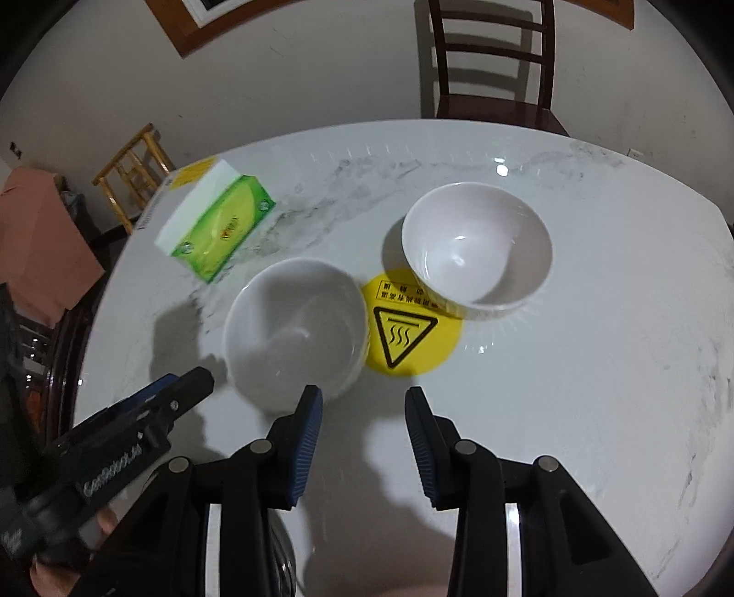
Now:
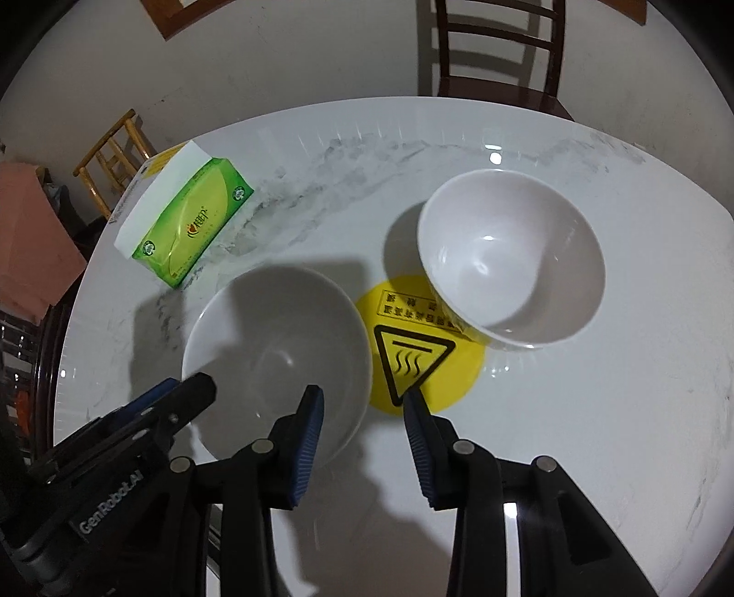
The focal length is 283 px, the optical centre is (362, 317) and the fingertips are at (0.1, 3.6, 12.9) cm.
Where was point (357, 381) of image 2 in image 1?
[359, 350]
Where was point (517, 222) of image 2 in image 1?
[487, 224]
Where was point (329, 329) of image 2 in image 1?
[338, 308]
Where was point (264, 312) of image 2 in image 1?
[284, 300]
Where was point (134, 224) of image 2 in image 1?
[173, 227]
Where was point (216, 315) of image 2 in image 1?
[245, 304]
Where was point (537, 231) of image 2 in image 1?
[505, 230]
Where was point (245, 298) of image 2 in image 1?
[268, 290]
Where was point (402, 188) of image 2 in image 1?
[400, 201]
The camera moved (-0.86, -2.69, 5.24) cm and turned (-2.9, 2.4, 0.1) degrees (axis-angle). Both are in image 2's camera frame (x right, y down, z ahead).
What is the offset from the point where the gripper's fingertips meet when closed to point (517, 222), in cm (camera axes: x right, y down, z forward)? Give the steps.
Match in image 1: (487, 224)
Lens distortion: too large to triangulate
Depth by eye ≈ 16.7 cm
Right of the camera ≈ 10.8 cm
Down from the camera ≈ -6.6 cm
Offset = (right, down, depth) − fingertips = (10.8, -6.6, 16.7) − (0.1, 3.6, 12.9) = (10.7, -10.2, 3.8) cm
Between the fingers? no
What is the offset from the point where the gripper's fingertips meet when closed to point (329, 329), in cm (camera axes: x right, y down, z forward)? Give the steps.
Match in image 1: (338, 308)
Lens distortion: small
With the camera's turn undone = (338, 308) rotated by (2.9, -2.4, -0.1) degrees = (326, 294)
Disparity in y = 294 − 329 = -35 px
Pixels from centre = 294 − 317 = -23 px
Depth = (focal length × move down − pixels from centre × move ahead) ÷ disparity = (283 × (-2.69) − (-23) × 5.24) ÷ (-35) = (-761.27 − (-120.52)) ÷ (-35) = -640.75 ÷ (-35) = 18.3 cm
Right of the camera = (x − centre x) × depth ÷ focal length = (329 − 362) × 18.3 ÷ 283 = -2.1 cm
Down from the camera = (y − centre y) × depth ÷ focal length = (329 − 317) × 18.3 ÷ 283 = 0.8 cm
Offset = (right, down, depth) − fingertips = (-2.1, 0.8, 18.3) − (0.1, 3.6, 12.9) = (-2.2, -2.8, 5.4) cm
Between the fingers? no
